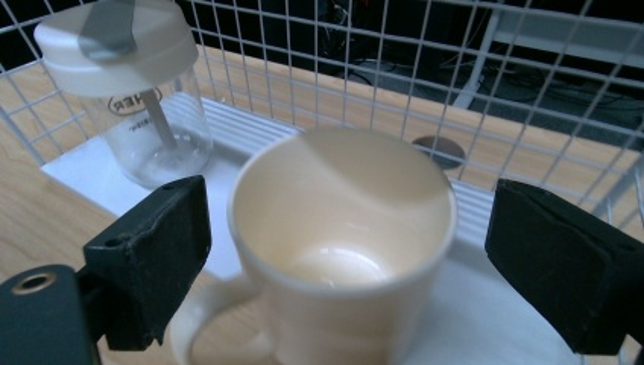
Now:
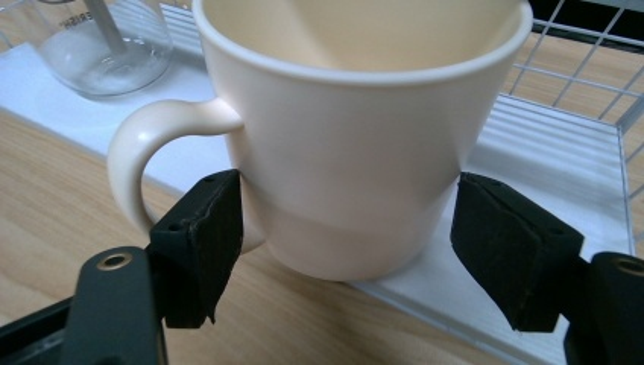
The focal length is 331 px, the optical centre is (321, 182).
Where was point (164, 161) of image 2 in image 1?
hidden
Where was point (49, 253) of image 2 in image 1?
hidden
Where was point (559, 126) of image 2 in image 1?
hidden
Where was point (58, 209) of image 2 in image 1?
hidden
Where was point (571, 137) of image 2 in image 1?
hidden
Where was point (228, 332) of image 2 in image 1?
out of view
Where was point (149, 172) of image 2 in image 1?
hidden
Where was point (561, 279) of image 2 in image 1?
on the gripper
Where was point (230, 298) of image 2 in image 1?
out of view
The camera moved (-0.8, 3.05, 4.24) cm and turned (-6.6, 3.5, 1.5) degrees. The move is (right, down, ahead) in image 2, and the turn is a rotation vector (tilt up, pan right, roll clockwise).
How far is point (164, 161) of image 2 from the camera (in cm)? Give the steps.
Match in image 1: hidden, so can't triangulate
Depth ≈ 16.9 cm
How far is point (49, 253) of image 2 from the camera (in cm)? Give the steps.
Match in image 1: hidden, so can't triangulate
Depth ≈ 15.4 cm
